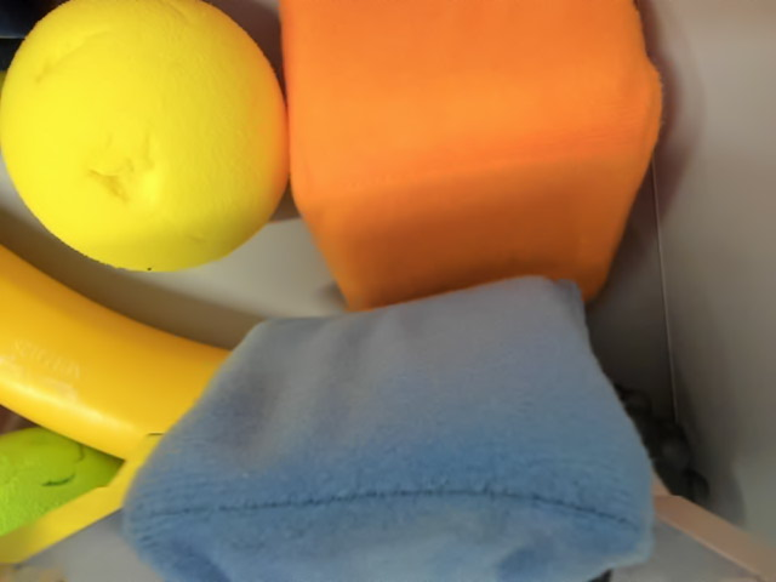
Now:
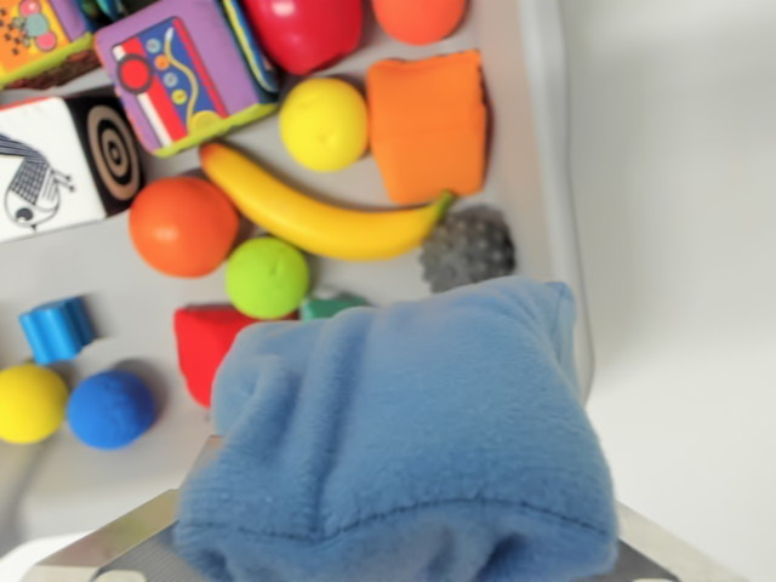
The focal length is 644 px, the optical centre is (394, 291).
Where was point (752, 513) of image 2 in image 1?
out of view
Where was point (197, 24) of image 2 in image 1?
out of view
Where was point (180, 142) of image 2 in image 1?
out of view
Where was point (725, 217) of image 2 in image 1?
out of view
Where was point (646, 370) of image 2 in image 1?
out of view
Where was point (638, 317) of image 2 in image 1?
out of view
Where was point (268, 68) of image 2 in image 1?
out of view
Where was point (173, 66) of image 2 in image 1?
out of view
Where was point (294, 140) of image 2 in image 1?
[28, 185]
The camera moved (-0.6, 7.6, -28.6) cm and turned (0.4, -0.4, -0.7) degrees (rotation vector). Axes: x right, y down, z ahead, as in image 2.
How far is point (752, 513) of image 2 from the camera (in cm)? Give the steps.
Match in image 1: out of view, so can't triangulate
Depth ≈ 56.6 cm
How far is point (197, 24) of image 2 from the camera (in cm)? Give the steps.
Match in image 1: out of view, so can't triangulate
Depth ≈ 36.8 cm
